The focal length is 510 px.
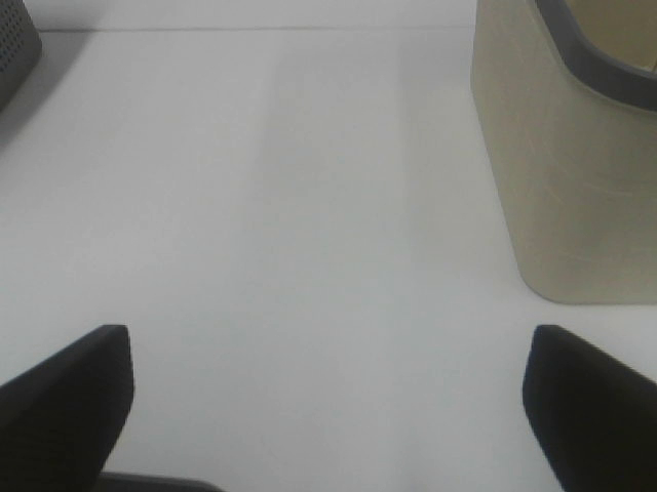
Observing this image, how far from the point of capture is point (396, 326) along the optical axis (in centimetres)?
39.6

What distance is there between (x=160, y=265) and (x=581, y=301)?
345 mm

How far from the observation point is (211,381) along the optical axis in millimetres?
378

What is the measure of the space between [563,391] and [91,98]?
0.653 metres

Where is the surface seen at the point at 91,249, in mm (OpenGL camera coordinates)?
(-215, -19, -470)

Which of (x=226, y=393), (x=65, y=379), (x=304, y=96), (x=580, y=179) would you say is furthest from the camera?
(x=304, y=96)

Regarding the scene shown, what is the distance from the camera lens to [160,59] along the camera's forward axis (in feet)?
2.235

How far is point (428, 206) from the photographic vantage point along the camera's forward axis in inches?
18.73

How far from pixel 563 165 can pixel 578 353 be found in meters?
0.242

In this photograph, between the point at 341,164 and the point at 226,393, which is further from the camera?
the point at 341,164

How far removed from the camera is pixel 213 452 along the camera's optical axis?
0.344 metres

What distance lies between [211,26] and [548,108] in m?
0.552

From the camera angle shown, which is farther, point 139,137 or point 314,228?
point 139,137

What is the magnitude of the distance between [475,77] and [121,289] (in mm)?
416

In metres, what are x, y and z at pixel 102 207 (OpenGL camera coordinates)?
(-0.221, 0.020, -0.505)

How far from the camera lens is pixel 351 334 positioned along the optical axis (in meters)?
0.395

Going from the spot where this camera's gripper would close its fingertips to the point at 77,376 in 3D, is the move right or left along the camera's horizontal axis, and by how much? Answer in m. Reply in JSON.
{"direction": "left", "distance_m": 0.046}

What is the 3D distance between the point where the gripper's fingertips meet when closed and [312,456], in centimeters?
24.8

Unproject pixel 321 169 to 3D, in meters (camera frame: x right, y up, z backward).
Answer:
(-0.007, 0.060, -0.519)

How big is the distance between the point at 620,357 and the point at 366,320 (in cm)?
18.1

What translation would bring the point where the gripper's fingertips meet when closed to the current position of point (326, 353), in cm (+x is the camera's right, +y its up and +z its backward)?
(-0.1, -6.3, -26.5)

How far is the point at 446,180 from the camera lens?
49.6 centimetres

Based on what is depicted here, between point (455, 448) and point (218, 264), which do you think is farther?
point (218, 264)

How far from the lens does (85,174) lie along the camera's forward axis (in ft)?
1.767

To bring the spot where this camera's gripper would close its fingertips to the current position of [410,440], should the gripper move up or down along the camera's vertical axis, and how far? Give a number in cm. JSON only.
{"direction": "down", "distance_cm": 10.8}

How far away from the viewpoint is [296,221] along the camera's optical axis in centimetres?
47.5

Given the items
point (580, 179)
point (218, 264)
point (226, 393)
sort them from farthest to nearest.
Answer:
point (218, 264) > point (226, 393) > point (580, 179)
